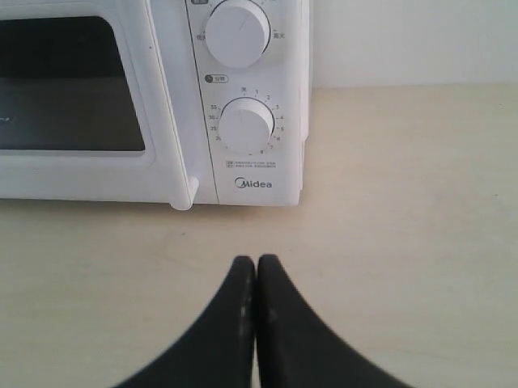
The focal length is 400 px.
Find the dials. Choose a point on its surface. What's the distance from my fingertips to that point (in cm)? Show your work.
Where the fingertips would meet: pixel (256, 282), depth ≈ 12.0 cm
Dials: pixel (247, 127), depth ≈ 32.7 cm
Forward = object depth − fingertip depth = 32.7 − 12.0 = 20.7 cm
Right of the fingertips ≈ -0.8 cm
Down from the fingertips ≈ -7.2 cm
Straight-line distance = √(forward² + right² + down²) = √(20.7² + (-0.8)² + (-7.2)²) = 21.9 cm
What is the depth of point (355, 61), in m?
0.63
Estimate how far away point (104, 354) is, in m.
0.29
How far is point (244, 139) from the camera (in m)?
0.33
